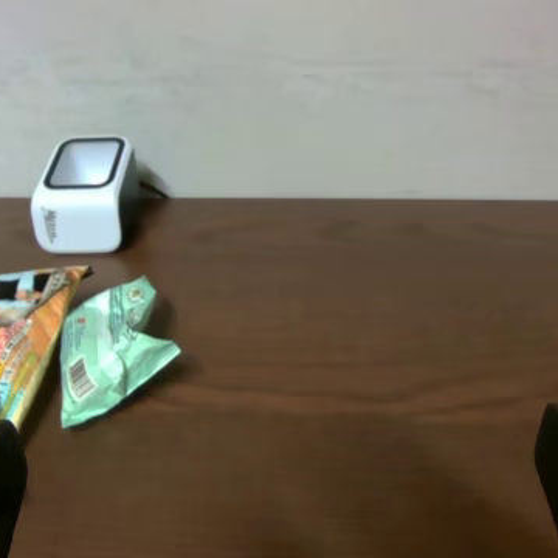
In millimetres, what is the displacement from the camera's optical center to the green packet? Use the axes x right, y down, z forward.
(-97, 50, 312)

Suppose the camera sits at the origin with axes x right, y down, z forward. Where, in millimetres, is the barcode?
(-118, 64, 311)

